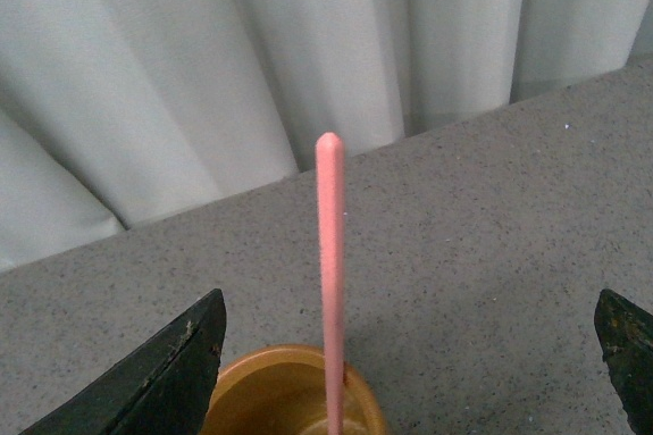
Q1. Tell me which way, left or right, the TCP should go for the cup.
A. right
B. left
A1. B

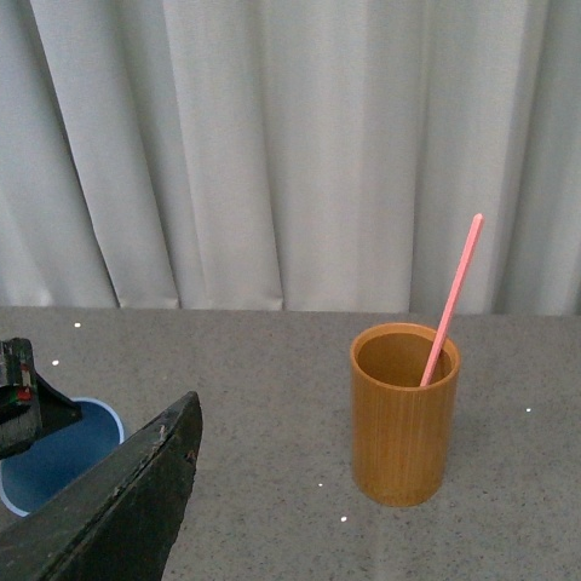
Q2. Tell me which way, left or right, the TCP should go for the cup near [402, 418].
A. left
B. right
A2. B

